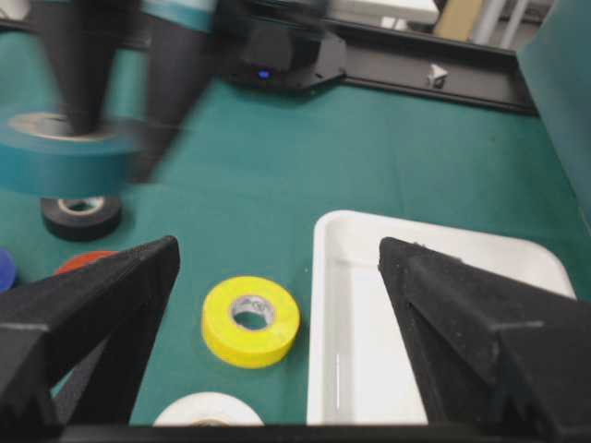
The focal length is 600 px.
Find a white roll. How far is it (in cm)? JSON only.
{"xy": [208, 410], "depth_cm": 38.2}
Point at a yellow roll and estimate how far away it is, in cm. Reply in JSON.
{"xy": [250, 319], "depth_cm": 46.2}
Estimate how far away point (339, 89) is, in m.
0.75
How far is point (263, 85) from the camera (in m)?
0.69
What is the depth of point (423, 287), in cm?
12.1
